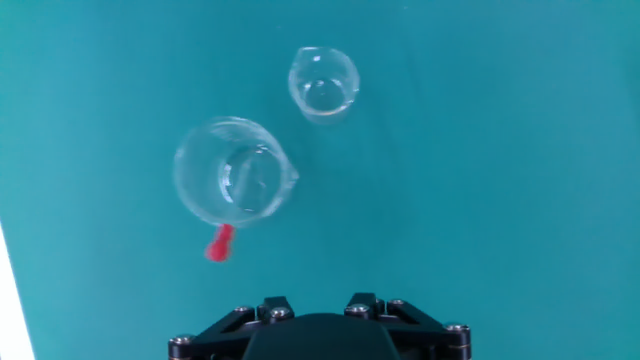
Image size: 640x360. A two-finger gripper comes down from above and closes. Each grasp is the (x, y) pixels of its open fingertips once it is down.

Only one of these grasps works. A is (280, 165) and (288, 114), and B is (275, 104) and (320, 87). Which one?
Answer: B

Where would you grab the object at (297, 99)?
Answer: [[285, 106], [313, 93]]

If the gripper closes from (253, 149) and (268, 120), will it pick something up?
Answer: Yes

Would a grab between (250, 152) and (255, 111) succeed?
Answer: Yes

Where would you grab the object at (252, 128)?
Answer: [[247, 145], [269, 118]]

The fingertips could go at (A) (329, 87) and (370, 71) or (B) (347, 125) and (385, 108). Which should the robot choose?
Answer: A

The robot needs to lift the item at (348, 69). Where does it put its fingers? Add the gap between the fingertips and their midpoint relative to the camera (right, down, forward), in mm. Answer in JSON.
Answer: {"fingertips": [[335, 86], [365, 75]], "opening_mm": 31, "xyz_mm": [25, -99, 426]}

